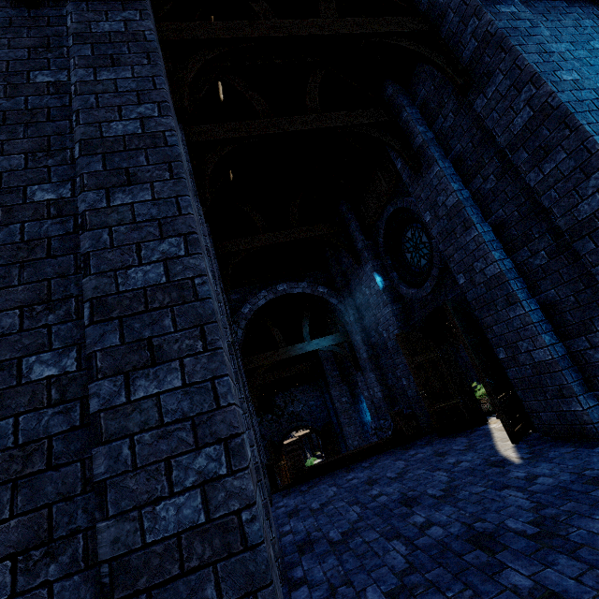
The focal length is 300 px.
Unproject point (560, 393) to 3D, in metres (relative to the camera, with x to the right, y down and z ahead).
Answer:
(3.85, 1.39, 4.42)

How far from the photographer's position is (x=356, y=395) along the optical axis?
17.0 m

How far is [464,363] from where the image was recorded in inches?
1313

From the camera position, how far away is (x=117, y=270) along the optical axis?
212cm

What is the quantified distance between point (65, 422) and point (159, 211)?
1.61 meters

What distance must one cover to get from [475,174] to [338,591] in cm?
612

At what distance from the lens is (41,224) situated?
250cm

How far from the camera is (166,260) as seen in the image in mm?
2191

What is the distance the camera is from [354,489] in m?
5.38

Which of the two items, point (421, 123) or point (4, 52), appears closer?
point (4, 52)

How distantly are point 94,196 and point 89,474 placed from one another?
198 centimetres

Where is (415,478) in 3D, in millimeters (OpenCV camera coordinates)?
(1910, 2962, 4949)

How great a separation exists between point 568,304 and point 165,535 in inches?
215

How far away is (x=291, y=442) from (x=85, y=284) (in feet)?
133

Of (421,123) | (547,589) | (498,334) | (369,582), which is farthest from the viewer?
(421,123)

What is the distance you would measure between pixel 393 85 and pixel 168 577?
26.9ft

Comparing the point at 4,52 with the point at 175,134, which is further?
the point at 4,52

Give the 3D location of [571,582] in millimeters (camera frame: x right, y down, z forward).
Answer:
(1821, 1896, 2006)

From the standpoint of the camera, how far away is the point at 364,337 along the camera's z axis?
1136 centimetres

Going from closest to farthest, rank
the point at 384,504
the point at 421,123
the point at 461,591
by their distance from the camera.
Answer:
1. the point at 461,591
2. the point at 384,504
3. the point at 421,123

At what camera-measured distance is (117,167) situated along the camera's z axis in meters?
2.46

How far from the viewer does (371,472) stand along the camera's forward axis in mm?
6168

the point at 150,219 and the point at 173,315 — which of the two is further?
the point at 150,219
